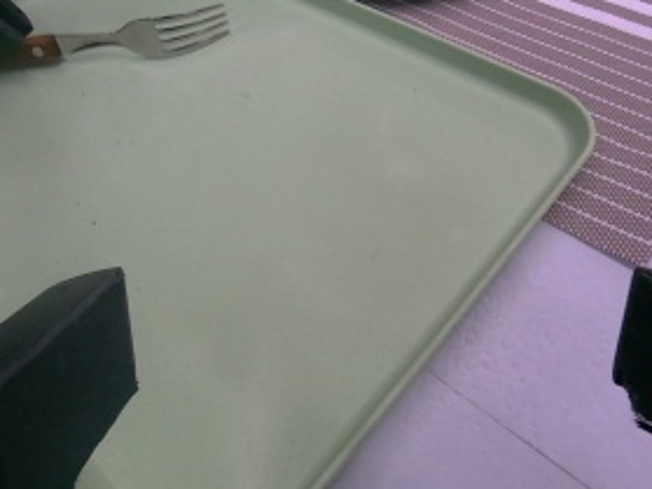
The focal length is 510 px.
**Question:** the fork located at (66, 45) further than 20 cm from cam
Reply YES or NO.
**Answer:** YES

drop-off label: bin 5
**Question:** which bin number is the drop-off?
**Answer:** The drop-off is bin 5.

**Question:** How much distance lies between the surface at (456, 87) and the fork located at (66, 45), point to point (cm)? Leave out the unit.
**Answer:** 23.9

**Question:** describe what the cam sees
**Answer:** A wrist view of a pale green tray with a wooden-handled fork at the upper left, a striped woven mat and a light purplish surface to the right, and dark gripper jaws at both sides.

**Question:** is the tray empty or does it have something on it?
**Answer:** It has a fork on it, but most of the visible surface is bare.

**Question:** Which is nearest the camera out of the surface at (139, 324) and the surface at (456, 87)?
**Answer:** surface at (139, 324)

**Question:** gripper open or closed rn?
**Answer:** Open, jaws wide apart.

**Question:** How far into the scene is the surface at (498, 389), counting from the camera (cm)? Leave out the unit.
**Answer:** 18.5

